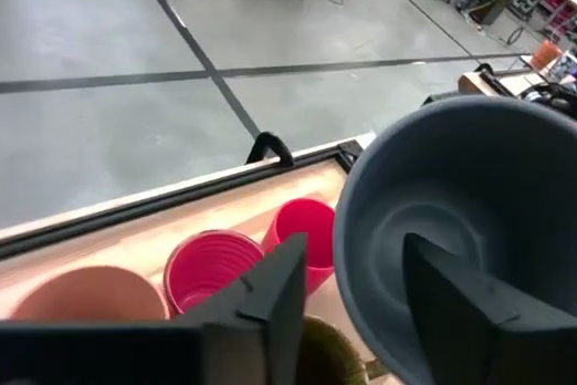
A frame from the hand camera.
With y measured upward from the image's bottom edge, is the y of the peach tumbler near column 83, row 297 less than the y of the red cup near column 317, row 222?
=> Yes
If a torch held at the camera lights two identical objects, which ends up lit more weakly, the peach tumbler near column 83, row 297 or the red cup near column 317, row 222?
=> The red cup
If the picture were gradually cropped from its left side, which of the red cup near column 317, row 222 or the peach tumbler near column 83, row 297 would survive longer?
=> The red cup
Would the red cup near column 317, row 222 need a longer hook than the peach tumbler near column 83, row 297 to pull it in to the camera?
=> Yes
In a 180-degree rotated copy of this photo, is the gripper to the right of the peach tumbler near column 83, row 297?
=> No
